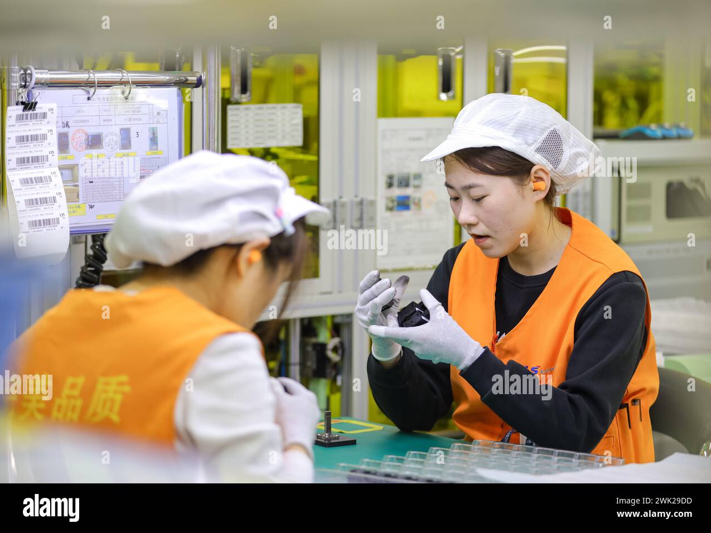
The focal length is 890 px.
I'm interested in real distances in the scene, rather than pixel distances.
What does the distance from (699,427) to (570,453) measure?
60 cm

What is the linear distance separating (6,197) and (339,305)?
1314 millimetres

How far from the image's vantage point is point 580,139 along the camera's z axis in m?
1.85

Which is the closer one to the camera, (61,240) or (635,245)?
(61,240)

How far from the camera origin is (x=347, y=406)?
3.30m

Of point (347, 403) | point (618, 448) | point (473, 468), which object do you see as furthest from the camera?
point (347, 403)

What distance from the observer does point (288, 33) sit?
2.94 m

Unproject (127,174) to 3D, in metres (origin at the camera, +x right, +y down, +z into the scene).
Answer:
(-0.56, -0.22, 2.17)

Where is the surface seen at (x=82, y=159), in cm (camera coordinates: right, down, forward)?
(-65, -25, 212)

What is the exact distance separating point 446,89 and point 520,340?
1.70 m

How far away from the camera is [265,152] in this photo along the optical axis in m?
3.00

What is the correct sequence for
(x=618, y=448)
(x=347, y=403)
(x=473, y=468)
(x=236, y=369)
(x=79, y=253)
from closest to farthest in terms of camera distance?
(x=236, y=369) → (x=473, y=468) → (x=618, y=448) → (x=79, y=253) → (x=347, y=403)

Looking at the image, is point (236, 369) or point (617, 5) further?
point (617, 5)

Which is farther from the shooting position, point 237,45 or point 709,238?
point 709,238

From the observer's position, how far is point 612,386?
1664 mm

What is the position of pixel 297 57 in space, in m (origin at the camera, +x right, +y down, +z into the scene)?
(-0.20, -0.71, 3.01)

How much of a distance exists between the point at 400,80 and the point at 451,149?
1.53 m

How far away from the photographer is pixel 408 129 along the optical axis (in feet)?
10.6

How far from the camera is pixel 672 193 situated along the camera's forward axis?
3716 mm

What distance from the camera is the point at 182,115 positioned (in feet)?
7.33

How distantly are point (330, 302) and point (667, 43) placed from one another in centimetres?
190

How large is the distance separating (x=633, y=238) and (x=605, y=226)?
14cm

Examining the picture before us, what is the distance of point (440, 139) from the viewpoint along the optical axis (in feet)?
10.9
